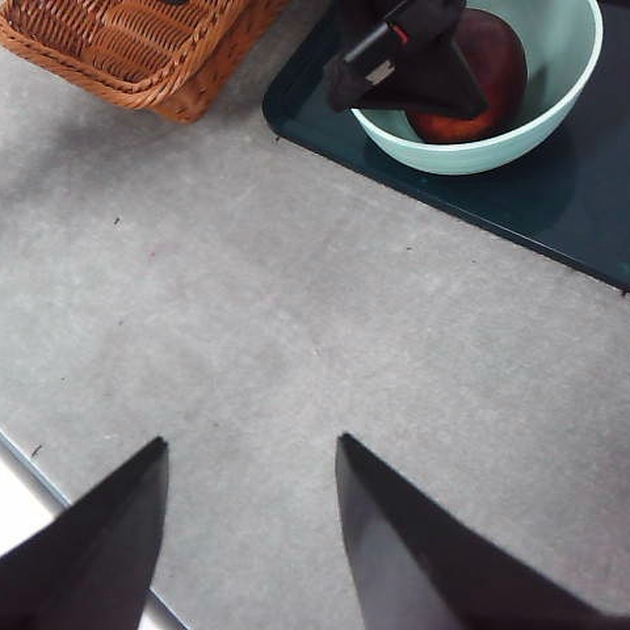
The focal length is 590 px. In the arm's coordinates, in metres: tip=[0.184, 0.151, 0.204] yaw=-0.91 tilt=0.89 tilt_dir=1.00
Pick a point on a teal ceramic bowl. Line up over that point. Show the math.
Teal ceramic bowl: pixel (561, 32)
Going straight down, the gripper lands at: (397, 538)
Gap right in the image ≈ 0.113 m
Gap up in the image ≈ 0.228 m
Image right, in the arm's axes = (cos(yaw), sin(yaw)) = (cos(-0.91), sin(-0.91)) = (0.614, -0.790)
Image up, in the arm's axes = (-sin(yaw), cos(yaw)) = (0.790, 0.614)
Move = gap right * image right + gap up * image up = 0.113 * (0.614, -0.790) + 0.228 * (0.790, 0.614) = (0.250, 0.051) m
Target = tip + move = (0.184, 0.151) + (0.250, 0.051) = (0.434, 0.202) m
Distance to move = sqrt(0.250^2 + 0.051^2) = 0.255 m
Lined up before moving (within 0.02 m)? 0.255 >= 0.02, so no
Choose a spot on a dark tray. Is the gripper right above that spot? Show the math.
Dark tray: pixel (578, 200)
Going straight down, the gripper lands at: (397, 538)
Gap right in the image ≈ 0.107 m
Gap up in the image ≈ 0.156 m
Image right, in the arm's axes = (cos(yaw), sin(yaw)) = (cos(-0.91), sin(-0.91)) = (0.614, -0.790)
Image up, in the arm's axes = (-sin(yaw), cos(yaw)) = (0.790, 0.614)
Move = gap right * image right + gap up * image up = 0.107 * (0.614, -0.790) + 0.156 * (0.790, 0.614) = (0.189, 0.011) m
Target = tip + move = (0.184, 0.151) + (0.189, 0.011) = (0.373, 0.162) m
Distance to move = sqrt(0.189^2 + 0.011^2) = 0.189 m
Lined up (within 0.02 m)? 0.189 >= 0.02, so no
